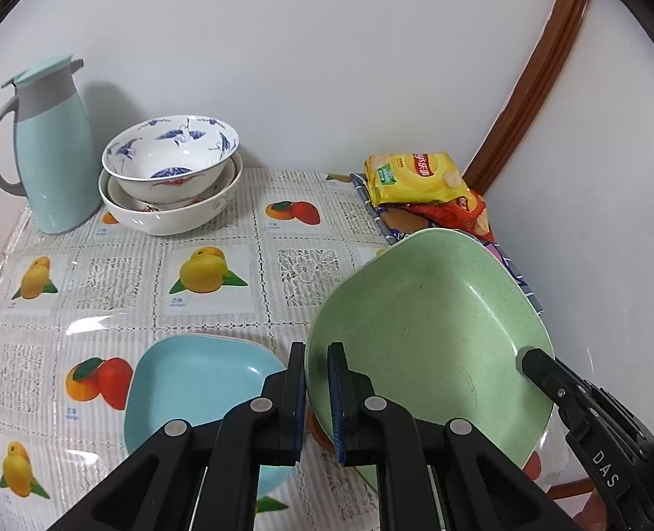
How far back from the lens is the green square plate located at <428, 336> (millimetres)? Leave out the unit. 143
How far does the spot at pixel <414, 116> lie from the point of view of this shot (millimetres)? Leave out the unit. 479
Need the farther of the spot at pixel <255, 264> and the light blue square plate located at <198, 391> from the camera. spot at pixel <255, 264>
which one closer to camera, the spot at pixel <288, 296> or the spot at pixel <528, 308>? spot at pixel <528, 308>
